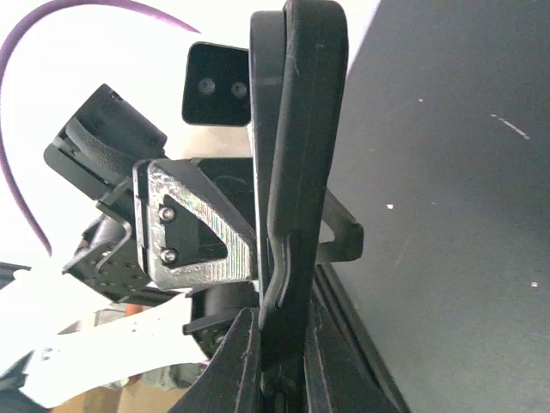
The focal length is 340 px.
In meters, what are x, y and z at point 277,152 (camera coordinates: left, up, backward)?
(-0.001, 0.011, -0.066)

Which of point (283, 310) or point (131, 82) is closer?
point (283, 310)

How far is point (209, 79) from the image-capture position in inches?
6.88

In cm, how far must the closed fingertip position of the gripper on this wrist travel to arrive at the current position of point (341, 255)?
6.5

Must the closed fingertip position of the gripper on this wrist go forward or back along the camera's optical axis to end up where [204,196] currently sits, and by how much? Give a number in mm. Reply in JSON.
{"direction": "forward", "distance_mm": 44}

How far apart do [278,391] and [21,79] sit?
0.60 metres

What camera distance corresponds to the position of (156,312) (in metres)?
0.38

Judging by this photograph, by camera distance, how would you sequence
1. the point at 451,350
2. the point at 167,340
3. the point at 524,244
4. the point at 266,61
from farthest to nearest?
1. the point at 167,340
2. the point at 451,350
3. the point at 524,244
4. the point at 266,61

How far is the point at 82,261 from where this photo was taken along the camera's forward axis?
269 millimetres

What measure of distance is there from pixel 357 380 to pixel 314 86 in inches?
2.04

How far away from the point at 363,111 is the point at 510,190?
0.25 m

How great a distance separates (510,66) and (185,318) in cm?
37.3

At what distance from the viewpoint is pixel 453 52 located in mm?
319

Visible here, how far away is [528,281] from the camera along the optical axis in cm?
20.7

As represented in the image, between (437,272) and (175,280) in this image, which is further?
(437,272)

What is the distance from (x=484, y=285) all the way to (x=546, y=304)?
0.04 m

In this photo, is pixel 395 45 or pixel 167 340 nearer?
pixel 167 340

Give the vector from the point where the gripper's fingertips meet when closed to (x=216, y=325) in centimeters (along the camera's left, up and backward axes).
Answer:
(5.8, -8.6, -24.5)

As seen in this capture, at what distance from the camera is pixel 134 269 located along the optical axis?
273mm

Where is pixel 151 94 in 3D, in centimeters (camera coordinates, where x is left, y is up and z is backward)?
(19.5, 18.4, -54.4)

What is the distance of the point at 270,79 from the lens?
0.229 feet

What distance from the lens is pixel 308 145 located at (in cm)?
6.4

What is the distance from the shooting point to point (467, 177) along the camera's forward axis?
10.56 inches

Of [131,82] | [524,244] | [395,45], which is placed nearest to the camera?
[524,244]

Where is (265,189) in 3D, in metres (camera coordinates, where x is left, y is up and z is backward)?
(0.001, 0.004, -0.074)

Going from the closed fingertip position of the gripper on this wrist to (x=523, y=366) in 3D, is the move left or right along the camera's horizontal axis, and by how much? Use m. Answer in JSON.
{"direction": "right", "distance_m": 0.147}

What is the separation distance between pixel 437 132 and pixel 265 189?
292 millimetres
